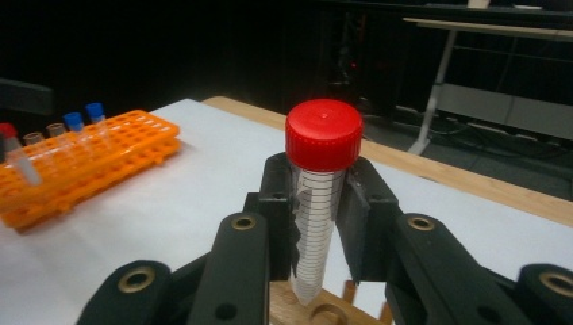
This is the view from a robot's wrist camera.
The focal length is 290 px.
<question>Hey, which is nearer the camera, the red-capped tube near <318, 203> or point <506, 164>?</question>
<answer>the red-capped tube near <318, 203></answer>
<question>Hey, which is nearer the camera, point <553, 127> or point <43, 222>?</question>
<answer>point <43, 222></answer>
<question>Hey, which is nearer the camera, point <30, 168> or point <429, 52>?</question>
<answer>point <30, 168></answer>
<question>Hey, which is nearer the camera, point <204, 183> or point <231, 145>?</question>
<answer>point <204, 183></answer>
<question>how far is point <429, 52> from the red-capped tube near <318, 203> in real life
Answer in m.</question>
<answer>about 2.152 m</answer>
